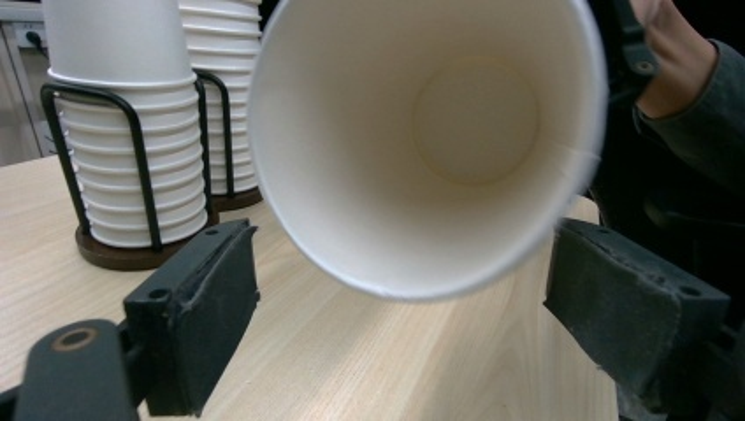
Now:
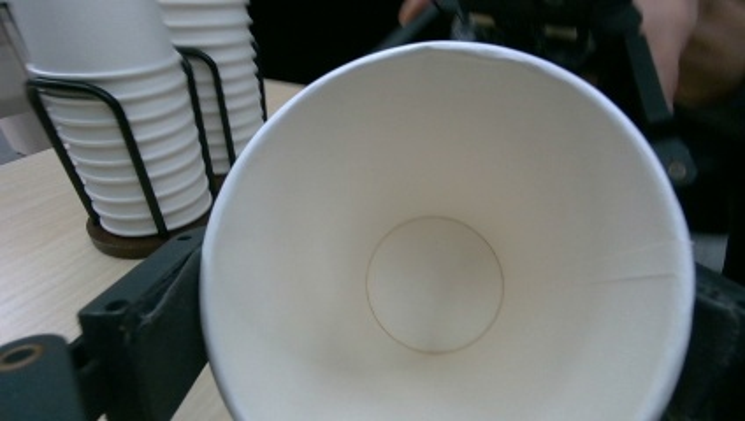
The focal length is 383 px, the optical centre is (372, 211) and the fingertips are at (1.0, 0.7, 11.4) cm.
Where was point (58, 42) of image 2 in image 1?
[83, 49]
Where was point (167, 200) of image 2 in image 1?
[166, 213]
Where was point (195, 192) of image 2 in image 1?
[193, 208]
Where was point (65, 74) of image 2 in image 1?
[85, 80]
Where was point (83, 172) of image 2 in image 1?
[84, 179]
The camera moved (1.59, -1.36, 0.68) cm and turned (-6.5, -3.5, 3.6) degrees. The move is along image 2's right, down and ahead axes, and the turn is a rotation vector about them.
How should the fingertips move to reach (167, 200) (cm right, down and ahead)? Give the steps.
Same point in image 1: (166, 213)
Lens distortion: small
Without the rotation = (166, 213) rotated by (6.5, 3.5, -3.6) degrees = (194, 182)
Disparity in x = 194 - 167 = 27 px
Pixels from centre = 194 - 372 = -178 px
Depth = (focal length · move right - pixels from centre · move ahead) / disparity = (383 · 1.59 - (-178) · 0.68) / 27 = (608.97 - (-121.04)) / 27 = 730.01 / 27 = 27.0 cm
Right of the camera ≈ -14.6 cm
Down from the camera ≈ -0.7 cm
Offset = (right, down, depth) - fingertips = (-14.6, -0.7, 27.0) - (1.0, 0.7, 11.4) = (-15.6, -1.4, 15.6) cm
Between the fingers? no
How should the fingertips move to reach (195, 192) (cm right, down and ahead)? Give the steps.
Same point in image 1: (193, 208)
Lens distortion: small
Without the rotation = (193, 208) rotated by (6.5, 3.5, -3.6) degrees = (219, 175)
Disparity in x = 219 - 195 = 24 px
Pixels from centre = 219 - 372 = -153 px
Depth = (focal length · move right - pixels from centre · move ahead) / disparity = (383 · 1.59 - (-153) · 0.68) / 24 = (608.97 - (-104.04)) / 24 = 713.01 / 24 = 29.7 cm
Right of the camera = (x - centre x) · depth / focal length = (195 - 372) · 29.7 / 383 = -13.7 cm
Down from the camera = (y - centre y) · depth / focal length = (192 - 211) · 29.7 / 383 = -1.5 cm
Offset = (right, down, depth) - fingertips = (-13.7, -1.5, 29.7) - (1.0, 0.7, 11.4) = (-14.7, -2.2, 18.3) cm
Between the fingers? no
